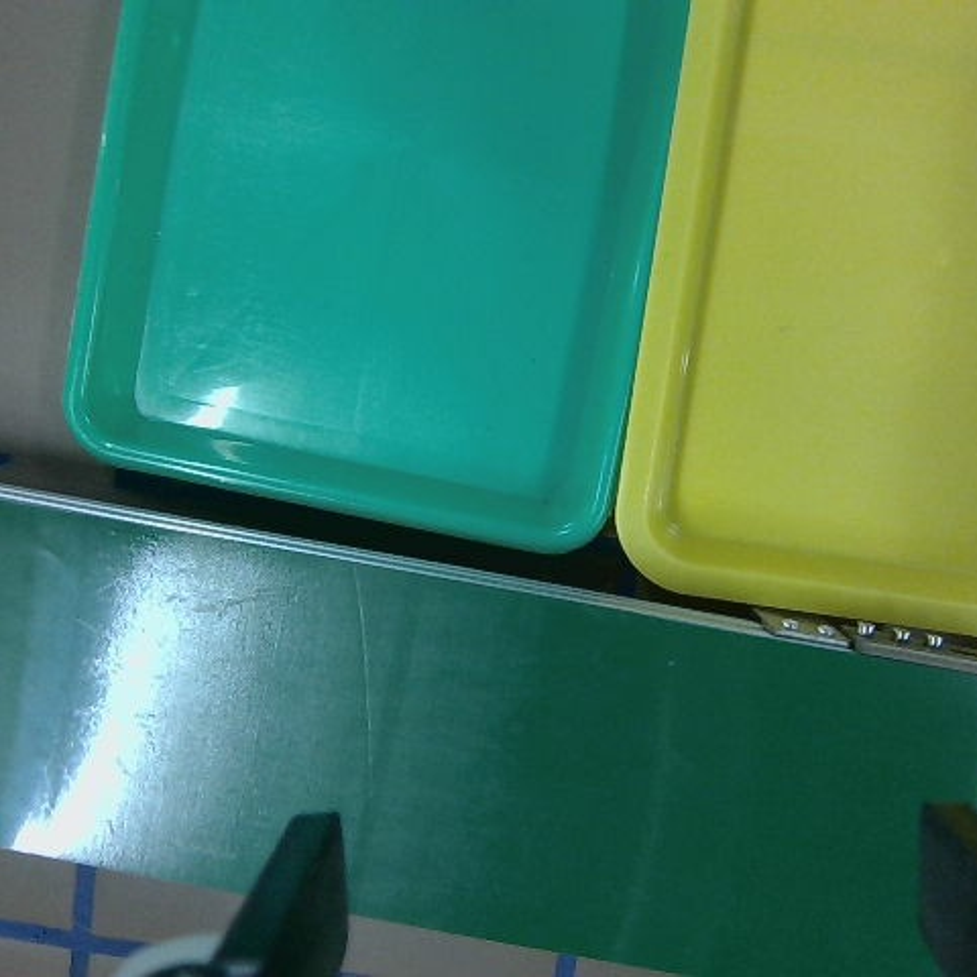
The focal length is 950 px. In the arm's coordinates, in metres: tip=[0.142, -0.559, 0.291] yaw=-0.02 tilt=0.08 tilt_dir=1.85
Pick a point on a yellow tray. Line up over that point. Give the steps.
Yellow tray: pixel (921, 391)
Where the gripper would land: (601, 614)
Offset right in the picture ~ 0.149 m
Offset up in the picture ~ 0.091 m
Picture right, in the arm's axes = (cos(yaw), sin(yaw)) = (cos(-0.02), sin(-0.02)) = (1.000, -0.020)
Picture up, in the arm's axes = (-sin(yaw), cos(yaw)) = (0.020, 1.000)
Move = offset right * picture right + offset up * picture up = 0.149 * (1.000, -0.020) + 0.091 * (0.020, 1.000) = (0.151, 0.088) m
Target = tip + move = (0.142, -0.559) + (0.151, 0.088) = (0.293, -0.471) m
Distance to move = sqrt(0.151**2 + 0.088**2) = 0.175 m
Lined up already (within 0.02 m)? 0.175 >= 0.02, so no
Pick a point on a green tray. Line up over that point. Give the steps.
Green tray: pixel (369, 249)
Where the gripper would land: (601, 614)
Offset right in the picture ~ -0.103 m
Offset up in the picture ~ 0.162 m
Picture right, in the arm's axes = (cos(yaw), sin(yaw)) = (cos(-0.02), sin(-0.02)) = (1.000, -0.020)
Picture up, in the arm's axes = (-sin(yaw), cos(yaw)) = (0.020, 1.000)
Move = offset right * picture right + offset up * picture up = -0.103 * (1.000, -0.020) + 0.162 * (0.020, 1.000) = (-0.100, 0.164) m
Target = tip + move = (0.142, -0.559) + (-0.100, 0.164) = (0.042, -0.395) m
Distance to move = sqrt((-0.100)**2 + 0.164**2) = 0.192 m
Lined up already (within 0.02 m)? 0.192 >= 0.02, so no
